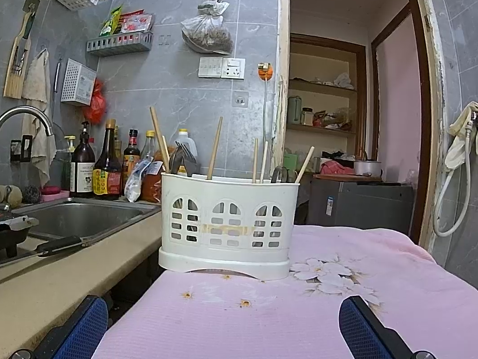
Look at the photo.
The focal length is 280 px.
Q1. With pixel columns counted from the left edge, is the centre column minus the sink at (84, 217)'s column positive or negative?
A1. Positive.

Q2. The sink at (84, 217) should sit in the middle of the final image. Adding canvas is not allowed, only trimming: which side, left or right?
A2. Right.

